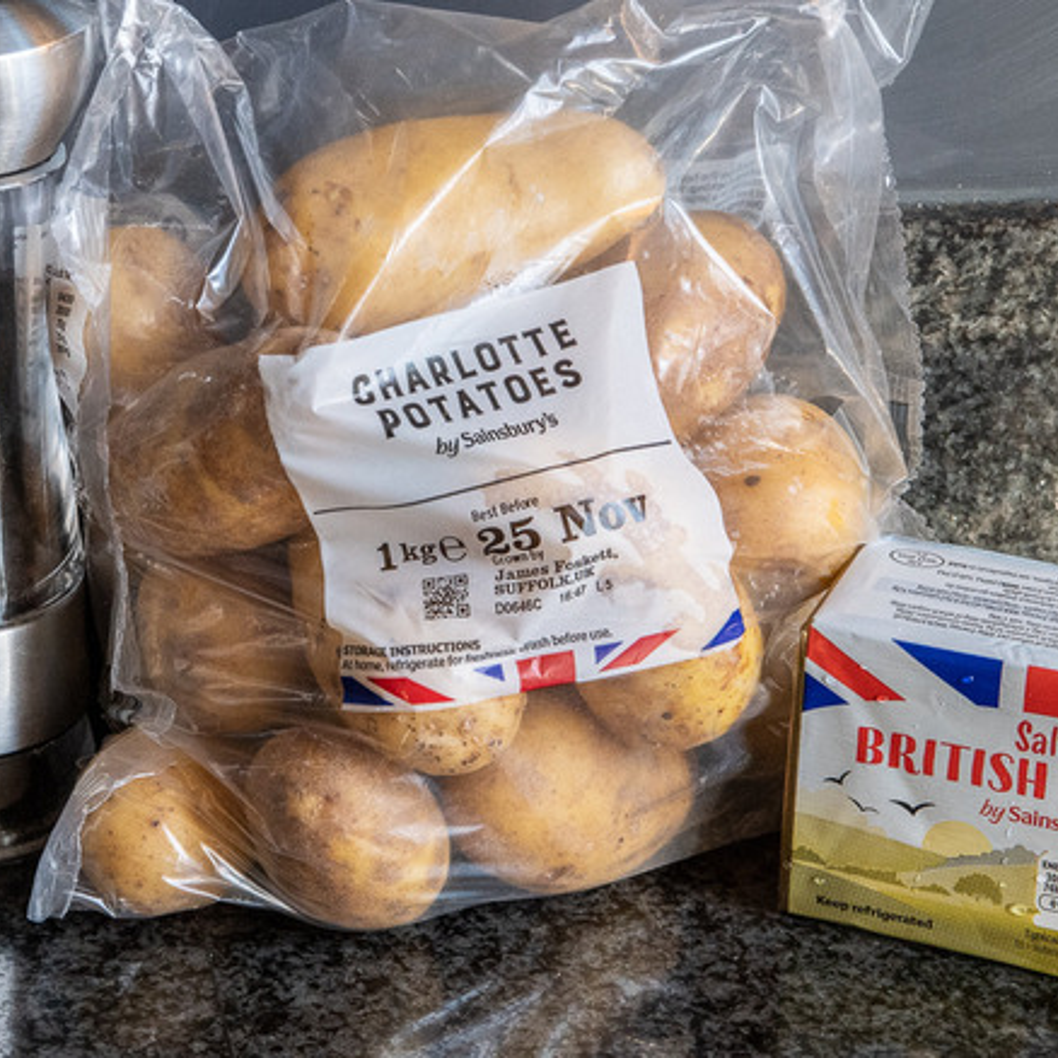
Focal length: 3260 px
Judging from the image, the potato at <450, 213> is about 7.9cm long.
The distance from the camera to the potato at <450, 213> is 64.0cm.
